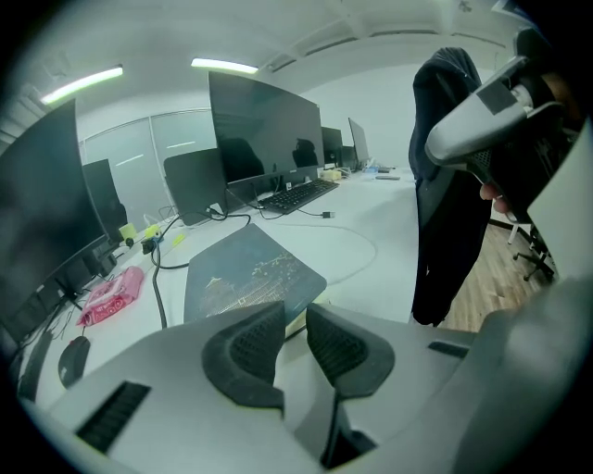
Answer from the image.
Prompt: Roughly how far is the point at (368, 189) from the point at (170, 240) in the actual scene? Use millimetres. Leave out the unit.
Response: 772

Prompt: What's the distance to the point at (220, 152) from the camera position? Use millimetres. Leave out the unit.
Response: 339

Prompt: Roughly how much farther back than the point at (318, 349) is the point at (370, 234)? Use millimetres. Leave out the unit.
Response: 160

